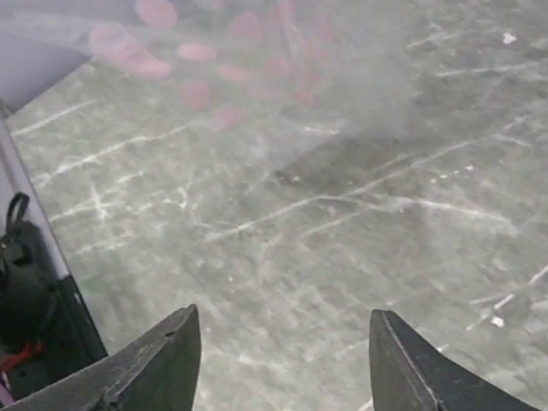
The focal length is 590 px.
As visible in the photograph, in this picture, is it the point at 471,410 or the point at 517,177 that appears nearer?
the point at 471,410

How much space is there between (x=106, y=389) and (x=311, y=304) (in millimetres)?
361

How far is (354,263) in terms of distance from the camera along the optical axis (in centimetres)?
44.9

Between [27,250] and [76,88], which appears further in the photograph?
[76,88]

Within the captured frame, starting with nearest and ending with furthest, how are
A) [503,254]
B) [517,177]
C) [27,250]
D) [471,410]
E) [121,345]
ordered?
1. [471,410]
2. [503,254]
3. [517,177]
4. [121,345]
5. [27,250]

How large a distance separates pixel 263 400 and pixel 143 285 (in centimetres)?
15.5

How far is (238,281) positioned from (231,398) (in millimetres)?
94

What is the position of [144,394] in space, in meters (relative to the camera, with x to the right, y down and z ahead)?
(-0.021, 0.031, 0.097)

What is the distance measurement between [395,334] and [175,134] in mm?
491

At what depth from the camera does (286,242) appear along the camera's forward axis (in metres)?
0.479

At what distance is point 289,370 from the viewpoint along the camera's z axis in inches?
16.62

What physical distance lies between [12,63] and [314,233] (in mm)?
425

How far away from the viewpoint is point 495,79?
49.4 cm

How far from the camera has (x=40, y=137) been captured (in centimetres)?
65.2

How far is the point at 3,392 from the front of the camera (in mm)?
477

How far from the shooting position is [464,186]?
45.2cm

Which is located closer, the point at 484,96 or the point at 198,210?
the point at 484,96

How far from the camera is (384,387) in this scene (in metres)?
0.112

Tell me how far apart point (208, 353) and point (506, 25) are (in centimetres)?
38.1

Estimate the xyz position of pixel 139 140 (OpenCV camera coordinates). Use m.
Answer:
(-0.133, -0.064, 0.598)

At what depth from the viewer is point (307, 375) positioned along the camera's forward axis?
417 millimetres

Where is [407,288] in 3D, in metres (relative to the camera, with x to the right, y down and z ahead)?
(0.098, 0.061, 0.425)

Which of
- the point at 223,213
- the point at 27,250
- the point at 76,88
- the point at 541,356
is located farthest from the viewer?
the point at 76,88
